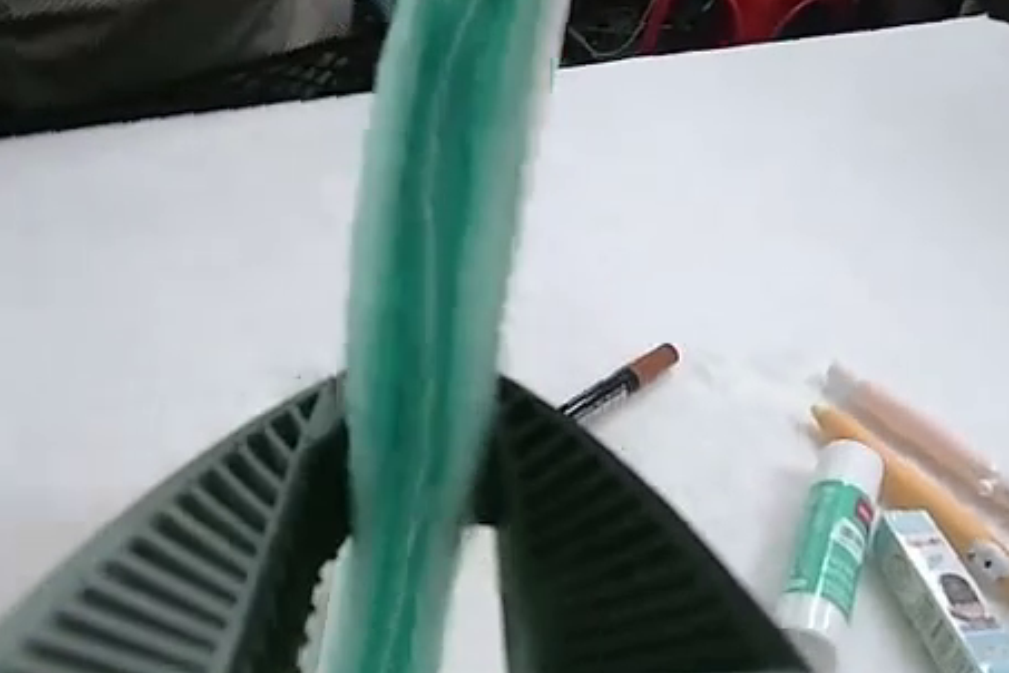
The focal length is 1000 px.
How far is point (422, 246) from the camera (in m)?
0.123
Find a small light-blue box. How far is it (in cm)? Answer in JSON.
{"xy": [978, 656], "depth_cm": 26.7}
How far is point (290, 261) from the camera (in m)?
0.417
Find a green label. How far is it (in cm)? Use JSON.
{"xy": [840, 513], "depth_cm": 30.6}
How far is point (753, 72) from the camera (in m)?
0.615
